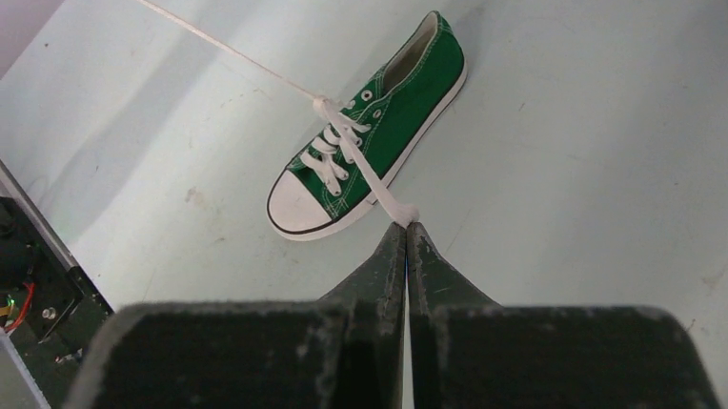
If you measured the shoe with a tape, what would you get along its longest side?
Around 10.0 in, longest side.
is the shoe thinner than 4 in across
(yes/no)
yes
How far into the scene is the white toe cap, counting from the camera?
The camera is 15.7 in from the white toe cap.
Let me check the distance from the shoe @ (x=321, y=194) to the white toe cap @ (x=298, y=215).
I get 1.2 in.
